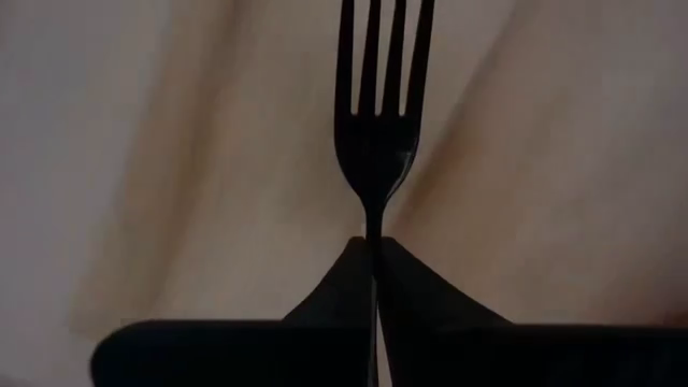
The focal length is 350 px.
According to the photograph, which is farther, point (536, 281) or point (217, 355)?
point (536, 281)

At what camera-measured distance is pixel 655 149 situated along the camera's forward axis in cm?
12.9

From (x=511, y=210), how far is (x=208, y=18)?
0.401 feet

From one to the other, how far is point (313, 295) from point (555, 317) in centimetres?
12.9

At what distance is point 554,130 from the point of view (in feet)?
0.404

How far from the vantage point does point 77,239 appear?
0.120 m

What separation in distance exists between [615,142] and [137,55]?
0.543ft

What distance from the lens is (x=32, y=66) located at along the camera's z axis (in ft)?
0.339

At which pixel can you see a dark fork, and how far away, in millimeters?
[378, 119], 103 millimeters

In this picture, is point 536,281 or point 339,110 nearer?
point 339,110

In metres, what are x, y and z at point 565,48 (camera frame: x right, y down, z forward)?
(0.074, -0.050, 0.115)

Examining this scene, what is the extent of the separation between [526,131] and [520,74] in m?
0.020

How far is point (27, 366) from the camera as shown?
13.3 centimetres

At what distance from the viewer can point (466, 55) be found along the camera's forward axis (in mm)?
113

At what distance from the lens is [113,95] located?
0.353 feet

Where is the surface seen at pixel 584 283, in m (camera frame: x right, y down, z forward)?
(0.099, 0.036, 0.143)

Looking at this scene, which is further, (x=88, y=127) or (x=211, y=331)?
(x=88, y=127)

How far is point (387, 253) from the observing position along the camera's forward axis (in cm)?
9.2
